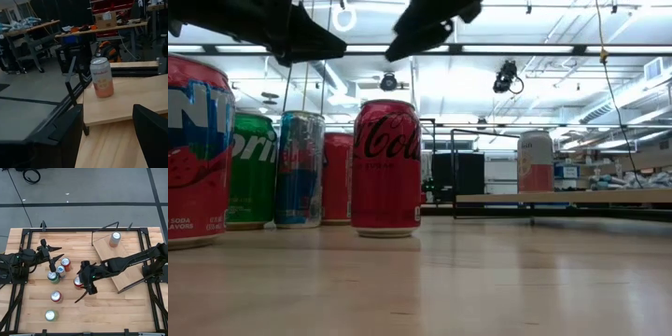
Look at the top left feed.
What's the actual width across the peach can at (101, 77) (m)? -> 0.064 metres
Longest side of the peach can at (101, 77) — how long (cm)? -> 13.4 centimetres
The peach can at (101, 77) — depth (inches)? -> 18.6 inches
